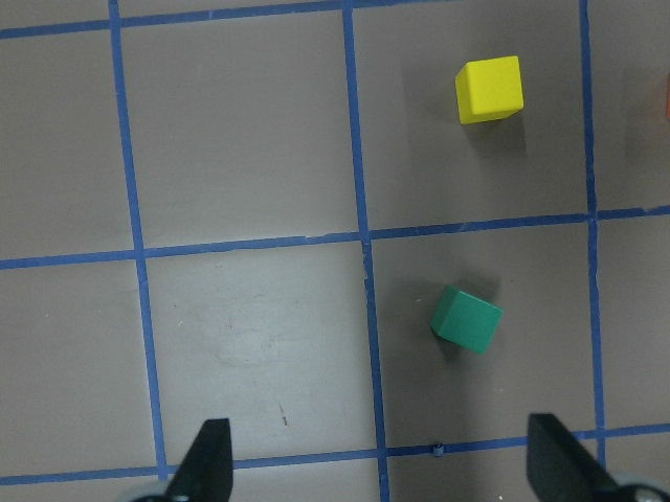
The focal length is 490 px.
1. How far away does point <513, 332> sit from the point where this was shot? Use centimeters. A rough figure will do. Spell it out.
Fifty-two centimetres.
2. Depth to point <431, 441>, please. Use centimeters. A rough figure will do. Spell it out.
Fifty-three centimetres.
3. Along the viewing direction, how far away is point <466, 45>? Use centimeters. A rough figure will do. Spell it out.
Fifty centimetres.
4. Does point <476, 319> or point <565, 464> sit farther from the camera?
Point <476, 319>.
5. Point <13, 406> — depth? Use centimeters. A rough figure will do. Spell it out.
Fifty-two centimetres.
